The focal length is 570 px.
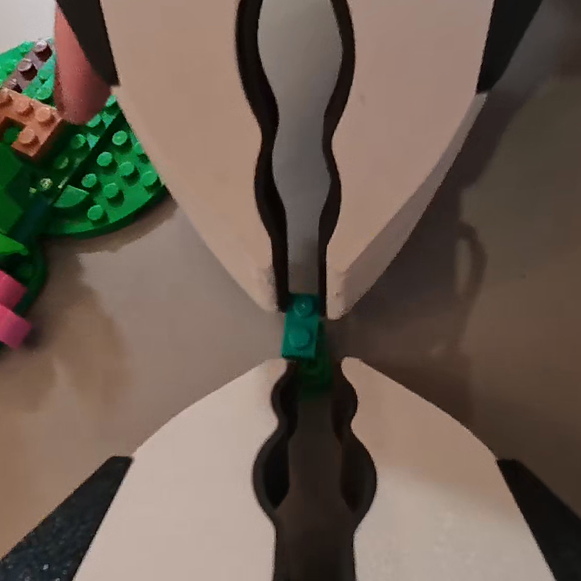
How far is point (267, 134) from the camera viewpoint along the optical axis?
10.9cm

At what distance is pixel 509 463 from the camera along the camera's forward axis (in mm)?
89

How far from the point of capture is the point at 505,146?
17.1 cm

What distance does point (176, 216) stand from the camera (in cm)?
17.3

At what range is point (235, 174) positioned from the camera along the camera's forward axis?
0.370ft
